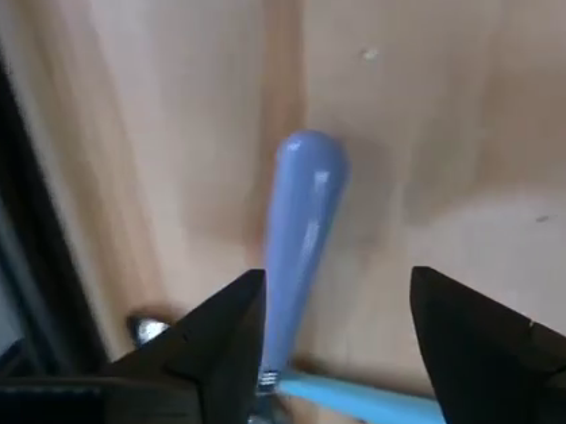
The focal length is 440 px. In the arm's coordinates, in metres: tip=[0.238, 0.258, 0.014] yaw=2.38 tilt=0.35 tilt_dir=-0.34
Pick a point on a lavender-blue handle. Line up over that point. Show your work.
Lavender-blue handle: pixel (300, 230)
Where the gripper would land: (356, 260)
Gap right in the image ≈ -0.012 m
Gap up in the image ≈ 0.015 m
Image right, in the arm's axes = (cos(yaw), sin(yaw)) = (cos(2.38), sin(2.38)) = (-0.724, 0.690)
Image up, in the arm's axes = (-sin(yaw), cos(yaw)) = (-0.690, -0.724)
Move = gap right · image right + gap up · image up = -0.012 · (-0.724, 0.690) + 0.015 · (-0.690, -0.724) = (-0.002, -0.019) m
Goal = tip + move = (0.238, 0.258) + (-0.002, -0.019) = (0.236, 0.239) m
Distance to move = √((-0.002)² + (-0.019)²) = 0.019 m
Lined up before moving (within 0.02 m)? 0.019 < 0.02, so yes
